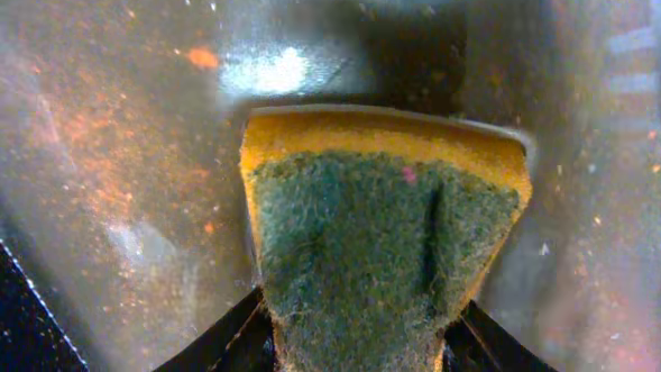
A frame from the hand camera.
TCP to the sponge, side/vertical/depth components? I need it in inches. right by 0.2, then up by 1.5, then back by 0.5
